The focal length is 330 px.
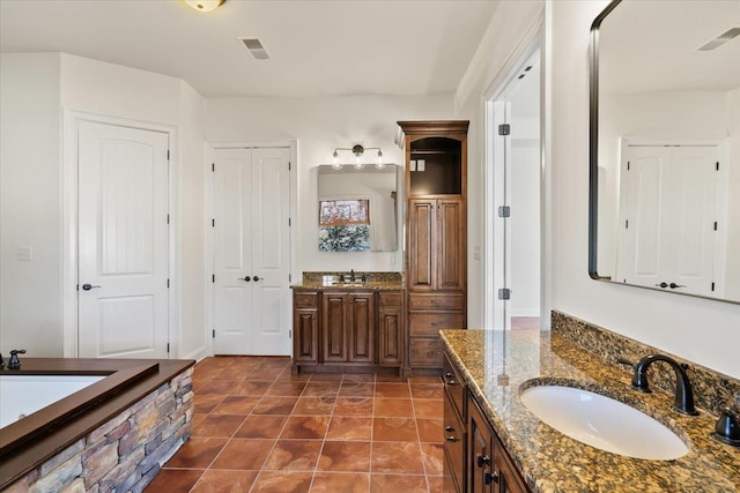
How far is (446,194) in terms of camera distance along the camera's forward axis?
3324 millimetres

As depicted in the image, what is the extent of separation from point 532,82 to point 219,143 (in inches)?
132

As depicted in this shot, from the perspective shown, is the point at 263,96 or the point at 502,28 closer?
the point at 502,28

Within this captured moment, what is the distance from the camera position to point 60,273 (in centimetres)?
293

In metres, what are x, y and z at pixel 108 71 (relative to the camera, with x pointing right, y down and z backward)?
(-2.47, -1.66, -3.14)

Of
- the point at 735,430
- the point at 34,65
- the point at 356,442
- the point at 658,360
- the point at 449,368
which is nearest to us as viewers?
the point at 735,430

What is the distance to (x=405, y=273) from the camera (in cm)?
327

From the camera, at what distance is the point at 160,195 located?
3.41 meters

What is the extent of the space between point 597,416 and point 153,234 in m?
3.78

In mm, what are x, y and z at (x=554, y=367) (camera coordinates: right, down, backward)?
(617, 406, -1113)

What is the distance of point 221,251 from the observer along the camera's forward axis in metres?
3.89

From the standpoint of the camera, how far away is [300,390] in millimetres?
3008

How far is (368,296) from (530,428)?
2.57 meters

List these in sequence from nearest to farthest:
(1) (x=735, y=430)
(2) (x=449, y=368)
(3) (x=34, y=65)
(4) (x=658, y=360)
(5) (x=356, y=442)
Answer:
(1) (x=735, y=430), (4) (x=658, y=360), (2) (x=449, y=368), (5) (x=356, y=442), (3) (x=34, y=65)

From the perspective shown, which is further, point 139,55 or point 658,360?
point 139,55

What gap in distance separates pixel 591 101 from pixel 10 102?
14.4 feet

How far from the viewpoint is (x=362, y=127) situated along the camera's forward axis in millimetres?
3818

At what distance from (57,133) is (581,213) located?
4051 mm

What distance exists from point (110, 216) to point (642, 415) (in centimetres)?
399

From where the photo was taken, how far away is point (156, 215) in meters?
3.39

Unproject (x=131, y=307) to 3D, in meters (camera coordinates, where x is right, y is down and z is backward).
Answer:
(-2.34, 0.60, -3.26)

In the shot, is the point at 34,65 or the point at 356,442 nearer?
the point at 356,442

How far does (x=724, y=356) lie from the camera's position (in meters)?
0.82
